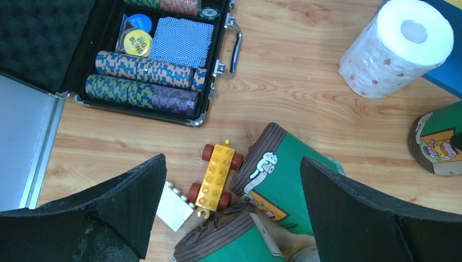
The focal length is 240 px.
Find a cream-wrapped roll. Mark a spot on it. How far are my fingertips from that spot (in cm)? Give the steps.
Where the fingertips would meet: at (233, 160), depth ≈ 14.9 cm
Cream-wrapped roll: at (401, 46), depth ≈ 31.9 cm
Forward = object depth − fingertip depth = 31.9 − 14.9 = 17.0 cm
Right of the fingertips ≈ 23.0 cm
Down from the fingertips ≈ -13.6 cm
Distance = √(forward² + right² + down²) = √(17.0² + 23.0² + (-13.6)²) = 31.7 cm
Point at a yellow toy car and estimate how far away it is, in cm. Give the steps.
Position in the image: (207, 196)
Edges: (204, 212), (229, 141)
Size in the image = √((229 − 204)² + (212 − 141)²) = 75 px
Real size ≈ 11.3 cm
Depth = focal length × real size ÷ size in the image = 240 × 11.3 ÷ 75 = 36.2 cm
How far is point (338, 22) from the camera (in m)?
0.464
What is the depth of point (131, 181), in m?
0.097
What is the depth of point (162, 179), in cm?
14.3
